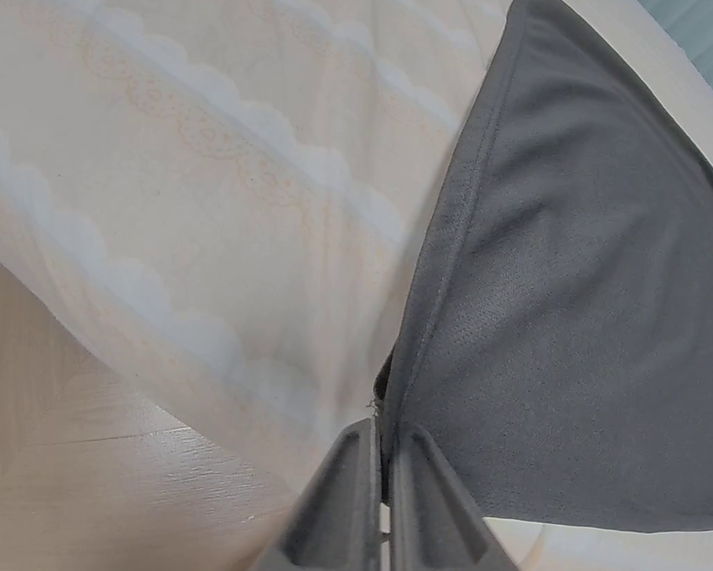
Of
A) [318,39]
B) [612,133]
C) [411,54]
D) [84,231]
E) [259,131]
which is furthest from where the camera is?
[612,133]

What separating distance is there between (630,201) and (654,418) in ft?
0.483

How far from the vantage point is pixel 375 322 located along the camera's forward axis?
0.413ft

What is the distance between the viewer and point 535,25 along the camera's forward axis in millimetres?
230

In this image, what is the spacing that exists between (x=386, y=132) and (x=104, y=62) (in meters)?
0.125

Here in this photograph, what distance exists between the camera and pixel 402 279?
13.5 centimetres

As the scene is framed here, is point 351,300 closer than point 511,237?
Yes

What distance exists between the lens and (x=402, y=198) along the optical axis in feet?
0.474

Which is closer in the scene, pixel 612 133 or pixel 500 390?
pixel 500 390

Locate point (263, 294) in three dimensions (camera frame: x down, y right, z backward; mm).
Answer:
(3, -31, -117)

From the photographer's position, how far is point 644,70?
0.366m

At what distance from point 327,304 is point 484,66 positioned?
7.35 inches

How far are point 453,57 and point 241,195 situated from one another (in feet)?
0.526

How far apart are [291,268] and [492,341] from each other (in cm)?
8.4

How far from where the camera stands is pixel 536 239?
16.0 cm

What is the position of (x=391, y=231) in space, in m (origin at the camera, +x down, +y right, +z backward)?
(-0.021, 0.013, -0.138)

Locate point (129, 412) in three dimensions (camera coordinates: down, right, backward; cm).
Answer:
(18.0, -31.5, -44.7)

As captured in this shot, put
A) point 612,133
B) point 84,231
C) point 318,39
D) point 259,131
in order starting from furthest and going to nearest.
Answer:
point 612,133 → point 318,39 → point 259,131 → point 84,231

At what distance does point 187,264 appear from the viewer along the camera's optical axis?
111 millimetres

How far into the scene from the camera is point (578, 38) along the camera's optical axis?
0.818 feet

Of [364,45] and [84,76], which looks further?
[364,45]

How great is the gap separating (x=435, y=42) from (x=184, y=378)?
0.721 ft

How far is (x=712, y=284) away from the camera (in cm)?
22.9
